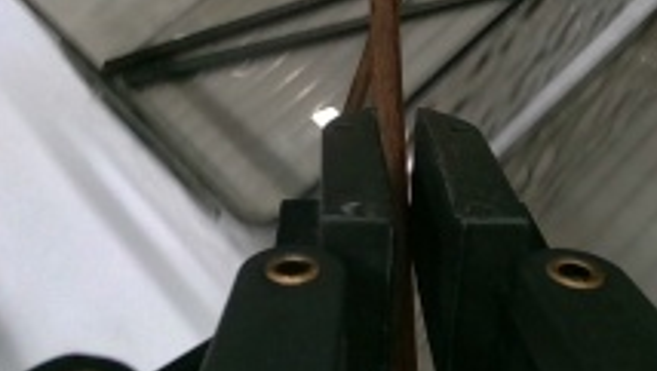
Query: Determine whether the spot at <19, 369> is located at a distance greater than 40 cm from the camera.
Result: no
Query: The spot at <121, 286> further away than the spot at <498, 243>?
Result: yes
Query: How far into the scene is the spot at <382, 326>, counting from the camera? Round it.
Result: 8 cm
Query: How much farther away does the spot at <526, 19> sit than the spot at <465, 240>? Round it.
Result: 13 cm
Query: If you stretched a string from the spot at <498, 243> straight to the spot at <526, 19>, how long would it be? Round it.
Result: 14 cm
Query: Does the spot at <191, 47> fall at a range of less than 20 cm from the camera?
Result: no
